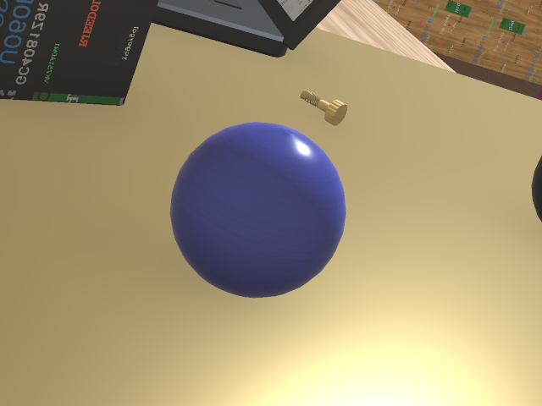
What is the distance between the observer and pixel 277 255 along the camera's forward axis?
392mm

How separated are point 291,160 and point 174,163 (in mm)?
122

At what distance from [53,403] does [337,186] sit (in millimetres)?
123

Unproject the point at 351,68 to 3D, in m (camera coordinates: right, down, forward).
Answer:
(0.047, -0.078, 0.745)

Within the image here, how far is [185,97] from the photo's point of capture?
58.7cm

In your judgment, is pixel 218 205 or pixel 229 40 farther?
pixel 229 40

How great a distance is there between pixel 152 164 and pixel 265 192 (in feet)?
0.39

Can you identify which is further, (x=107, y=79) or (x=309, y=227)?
(x=107, y=79)

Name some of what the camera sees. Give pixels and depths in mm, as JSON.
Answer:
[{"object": "ball", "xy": [257, 210], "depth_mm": 387}]

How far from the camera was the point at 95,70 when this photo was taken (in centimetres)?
52.7

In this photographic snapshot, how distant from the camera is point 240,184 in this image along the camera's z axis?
389 millimetres

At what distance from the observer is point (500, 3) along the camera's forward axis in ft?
12.97

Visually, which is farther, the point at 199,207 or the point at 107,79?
the point at 107,79

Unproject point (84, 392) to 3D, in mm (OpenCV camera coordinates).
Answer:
(-49, 50, 336)

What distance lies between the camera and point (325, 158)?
407 millimetres

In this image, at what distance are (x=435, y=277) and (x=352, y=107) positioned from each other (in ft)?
0.63

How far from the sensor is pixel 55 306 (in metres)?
0.37

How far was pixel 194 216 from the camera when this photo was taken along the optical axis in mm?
395
